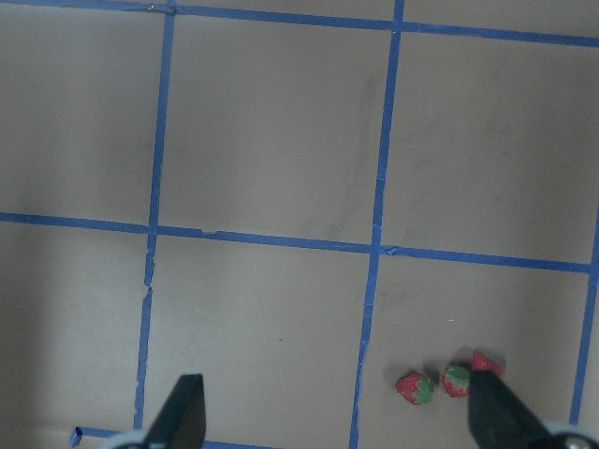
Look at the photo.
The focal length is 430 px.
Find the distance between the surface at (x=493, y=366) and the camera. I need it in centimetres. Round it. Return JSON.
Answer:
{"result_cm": 46}
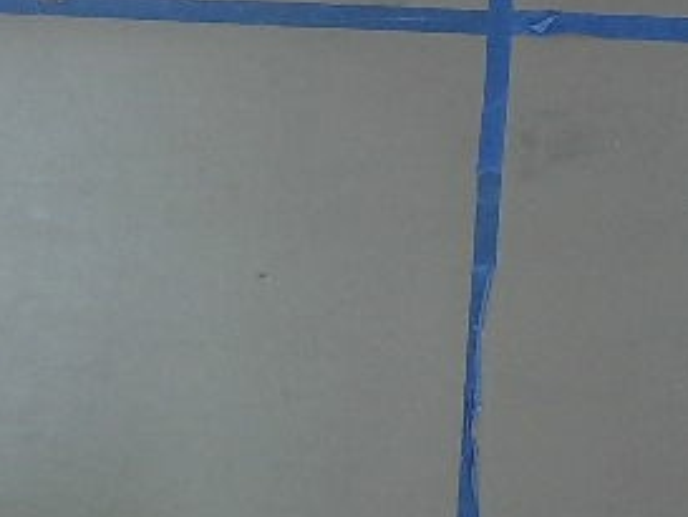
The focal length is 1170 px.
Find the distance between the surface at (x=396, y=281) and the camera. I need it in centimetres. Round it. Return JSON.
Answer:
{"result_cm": 49}
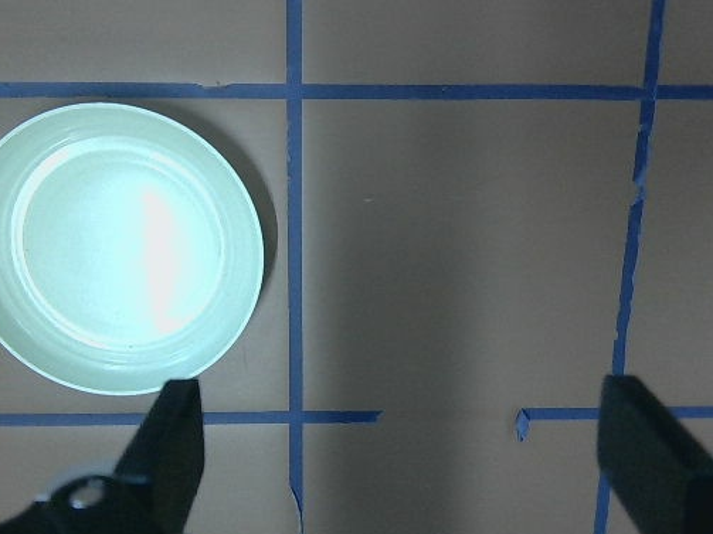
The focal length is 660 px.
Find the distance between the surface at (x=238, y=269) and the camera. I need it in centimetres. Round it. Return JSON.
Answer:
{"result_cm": 45}
